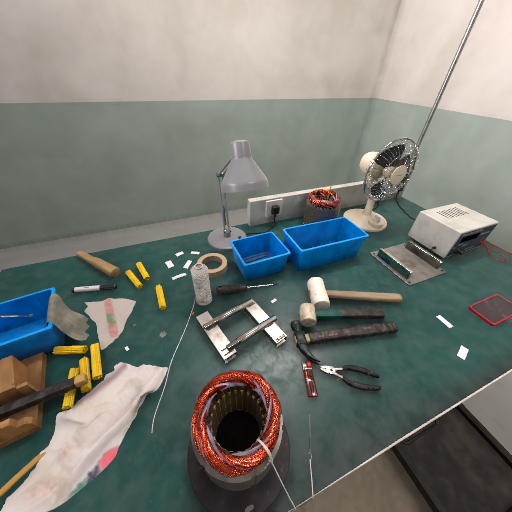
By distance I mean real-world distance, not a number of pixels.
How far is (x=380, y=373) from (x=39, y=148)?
2.58m

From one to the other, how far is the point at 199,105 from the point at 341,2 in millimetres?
1470

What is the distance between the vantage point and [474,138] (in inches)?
73.43

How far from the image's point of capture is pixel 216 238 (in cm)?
100.4

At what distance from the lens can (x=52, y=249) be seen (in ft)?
6.99

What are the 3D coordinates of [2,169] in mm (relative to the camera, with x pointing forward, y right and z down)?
(1794, -1944, -663)

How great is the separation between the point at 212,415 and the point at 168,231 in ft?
7.32

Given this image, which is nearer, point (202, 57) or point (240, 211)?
point (202, 57)

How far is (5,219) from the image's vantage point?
1992mm

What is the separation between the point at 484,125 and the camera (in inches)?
70.59

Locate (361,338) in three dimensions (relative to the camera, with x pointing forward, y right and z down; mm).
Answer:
(679, 306, 239)

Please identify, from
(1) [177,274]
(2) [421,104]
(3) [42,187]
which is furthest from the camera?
(2) [421,104]

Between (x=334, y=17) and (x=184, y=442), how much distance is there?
118.08 inches

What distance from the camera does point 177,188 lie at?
7.824 ft

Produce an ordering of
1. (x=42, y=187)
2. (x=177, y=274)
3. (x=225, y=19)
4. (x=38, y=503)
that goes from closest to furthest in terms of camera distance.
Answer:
(x=38, y=503) → (x=177, y=274) → (x=225, y=19) → (x=42, y=187)

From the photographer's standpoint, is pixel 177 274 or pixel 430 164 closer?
pixel 177 274

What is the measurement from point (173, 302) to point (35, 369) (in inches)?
13.82

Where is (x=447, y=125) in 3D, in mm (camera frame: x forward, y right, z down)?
(2014, 1648, -1123)

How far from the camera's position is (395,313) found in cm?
75.1

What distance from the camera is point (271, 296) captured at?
790 mm

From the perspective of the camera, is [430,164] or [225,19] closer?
[225,19]

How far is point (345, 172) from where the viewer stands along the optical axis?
121.76 inches

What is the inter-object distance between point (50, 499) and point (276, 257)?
72.5cm
